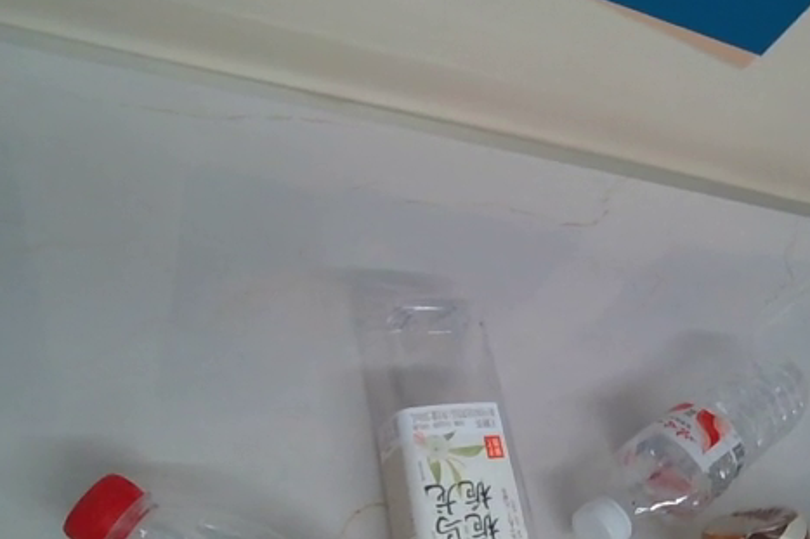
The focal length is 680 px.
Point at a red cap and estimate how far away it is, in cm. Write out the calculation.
Location: (113, 493)
Opposite edges: (83, 495), (116, 522)
Size in the image = √((116 - 83)² + (522 - 495)²) = 43 px
Actual size ≈ 1.8 cm
Distance = focal length · actual size / size in the image = 680 · 1.8 / 43 = 28.5 cm
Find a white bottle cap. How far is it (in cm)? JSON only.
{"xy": [604, 524], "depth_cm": 38.8}
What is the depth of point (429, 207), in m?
0.50
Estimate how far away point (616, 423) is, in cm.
48.5
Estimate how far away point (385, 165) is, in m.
0.50
